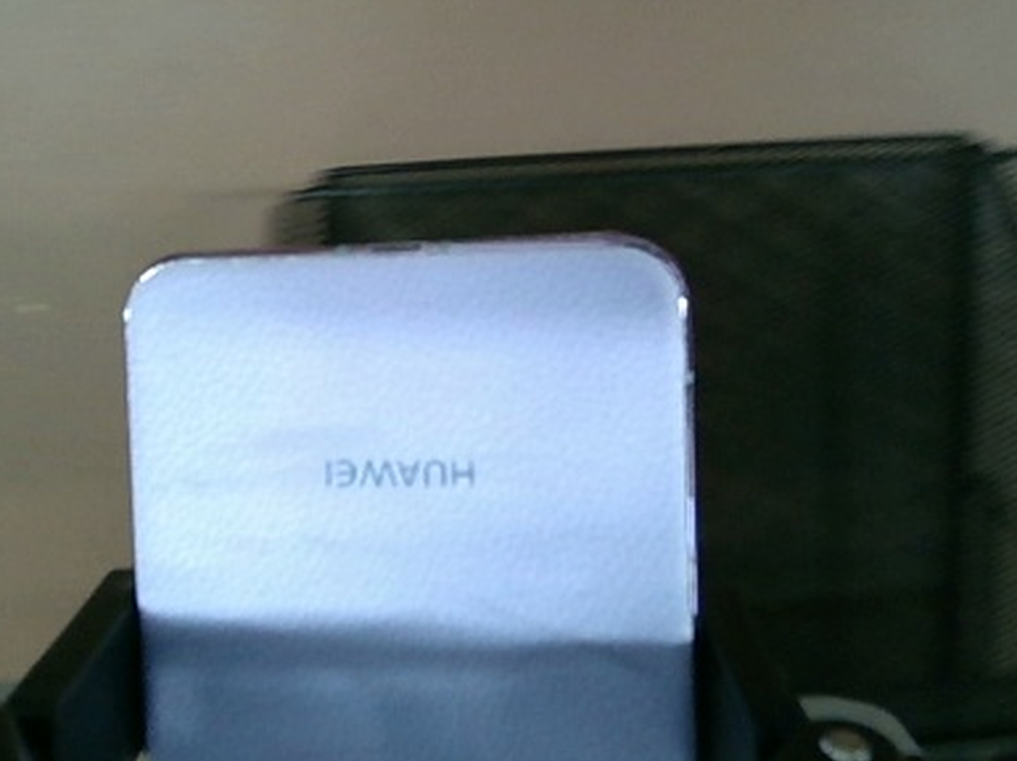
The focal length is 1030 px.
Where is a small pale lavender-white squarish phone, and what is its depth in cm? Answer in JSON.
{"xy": [416, 455], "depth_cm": 14.2}
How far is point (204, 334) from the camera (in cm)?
14.5
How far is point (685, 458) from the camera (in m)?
0.140
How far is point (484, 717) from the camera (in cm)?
14.0
